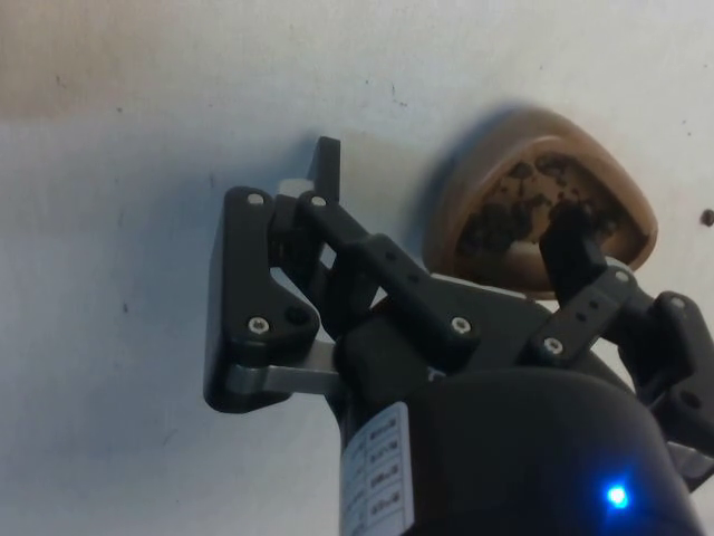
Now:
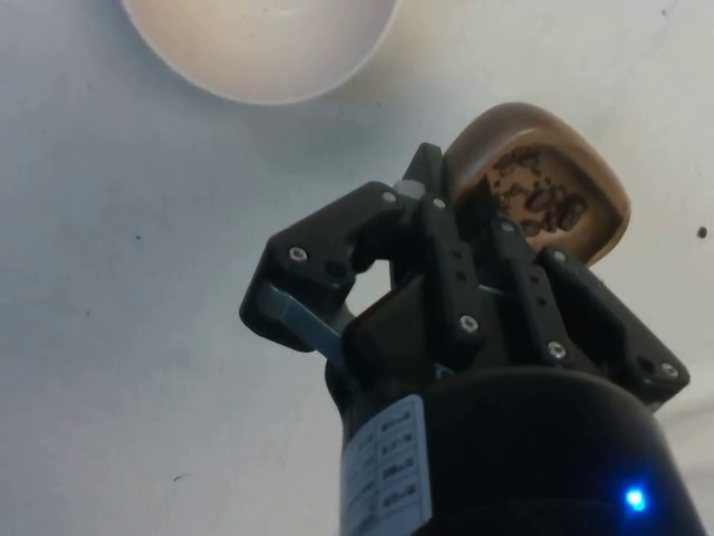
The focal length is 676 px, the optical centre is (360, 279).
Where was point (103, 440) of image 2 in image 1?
out of view
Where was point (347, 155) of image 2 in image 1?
[98, 195]
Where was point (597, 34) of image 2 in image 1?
out of view
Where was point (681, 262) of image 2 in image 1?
[680, 263]
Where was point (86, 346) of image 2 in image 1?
out of view
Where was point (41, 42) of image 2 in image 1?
out of view
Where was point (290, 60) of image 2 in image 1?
out of view
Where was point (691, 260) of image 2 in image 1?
[695, 258]
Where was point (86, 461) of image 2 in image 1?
out of view
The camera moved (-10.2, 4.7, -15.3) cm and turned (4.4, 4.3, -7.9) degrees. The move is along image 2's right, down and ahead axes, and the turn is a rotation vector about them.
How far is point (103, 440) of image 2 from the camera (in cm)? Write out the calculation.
Match in image 1: out of view, so can't triangulate
Depth by eye: about 50.5 cm
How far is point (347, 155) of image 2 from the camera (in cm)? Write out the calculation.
Match in image 1: (98, 195)
Lens distortion: small
With the camera's turn undone = (98, 195) rotated by (-4.4, -4.3, 7.9) degrees = (52, 206)
Shift in x = 52 - 347 = -295 px
Pixels from centre = 52 - 360 = -308 px
Depth = (focal length * move right - pixels from centre * move ahead) / shift = (676 * (-10.2) - (-308) * (-15.3)) / (-295) = (-6895.2 - 4712.4) / (-295) = -11607.6 / (-295) = 39.3 cm
